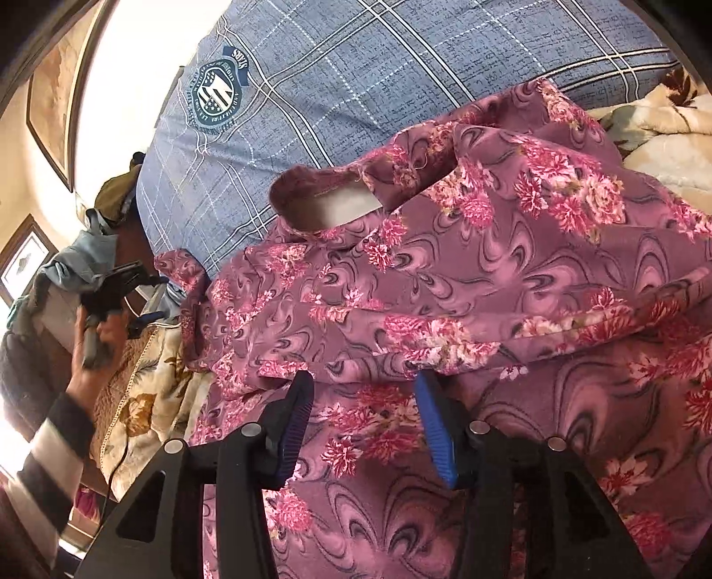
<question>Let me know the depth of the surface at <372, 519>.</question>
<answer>about 8.7 cm</answer>
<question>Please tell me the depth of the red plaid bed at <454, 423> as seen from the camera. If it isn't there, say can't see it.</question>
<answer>can't see it</answer>
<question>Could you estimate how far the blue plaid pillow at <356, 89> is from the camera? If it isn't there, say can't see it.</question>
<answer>about 19.8 cm</answer>
